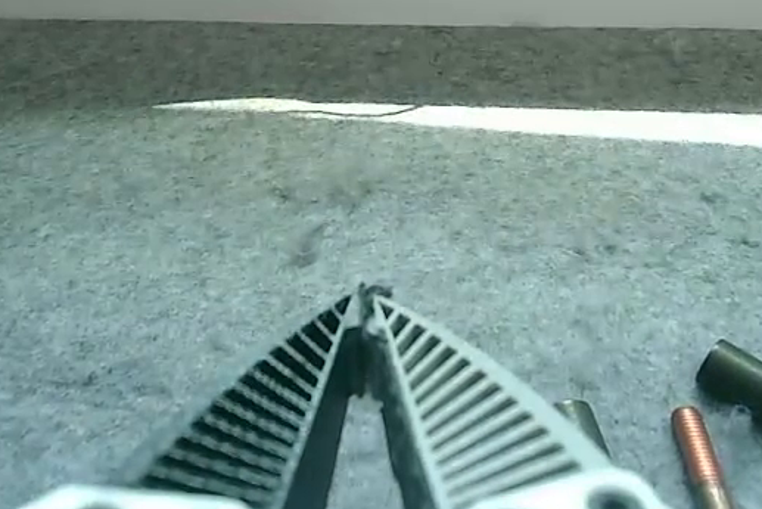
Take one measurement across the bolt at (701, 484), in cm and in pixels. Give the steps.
True size ≈ 1.0 cm
Opposite edges: (689, 489), (722, 478)
Apparent size = sqrt((722 - 689)^2 + (489 - 478)^2) = 35 px
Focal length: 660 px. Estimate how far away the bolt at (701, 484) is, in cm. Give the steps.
Distance = focal length * true size / apparent size = 660 * 1.0 / 35 = 18.9 cm
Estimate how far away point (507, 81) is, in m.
0.40
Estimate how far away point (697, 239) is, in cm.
29.2
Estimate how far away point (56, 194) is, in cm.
32.9
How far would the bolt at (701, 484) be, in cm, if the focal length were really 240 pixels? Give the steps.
Distance = focal length * true size / apparent size = 240 * 1.0 / 35 = 6.9 cm
